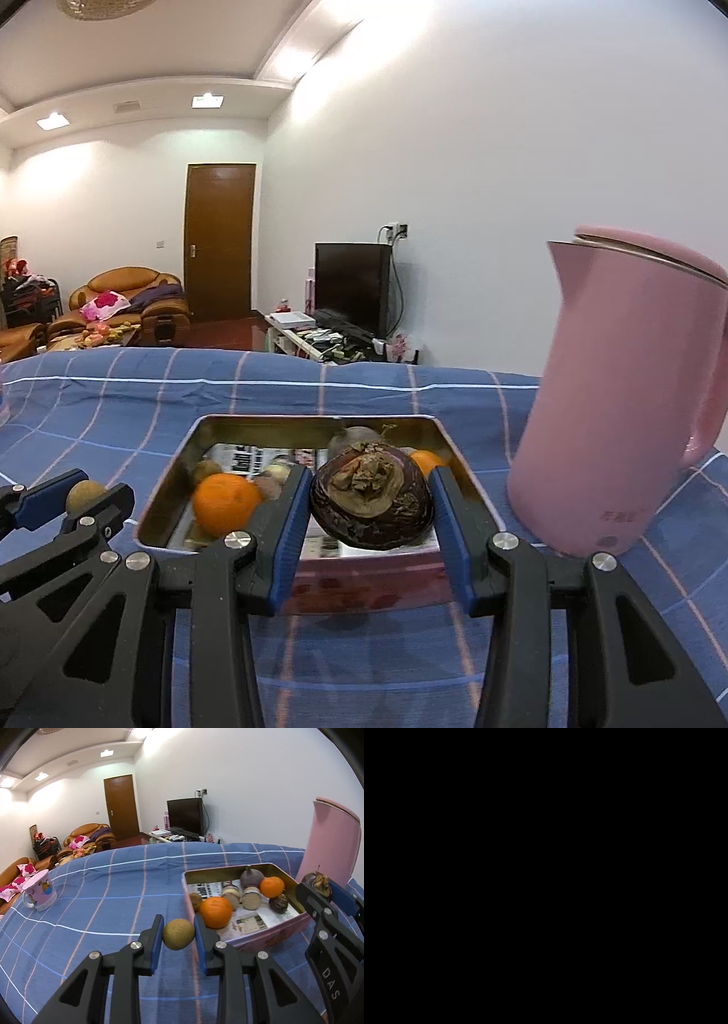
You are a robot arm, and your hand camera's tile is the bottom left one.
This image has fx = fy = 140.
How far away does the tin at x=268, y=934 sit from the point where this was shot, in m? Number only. 0.122
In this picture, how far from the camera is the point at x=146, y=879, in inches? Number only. 11.5
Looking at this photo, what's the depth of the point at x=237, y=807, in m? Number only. 1.094
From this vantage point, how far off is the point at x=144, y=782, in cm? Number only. 276.4
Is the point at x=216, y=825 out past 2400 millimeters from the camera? No
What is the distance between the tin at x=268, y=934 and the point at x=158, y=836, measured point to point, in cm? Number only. 206.8
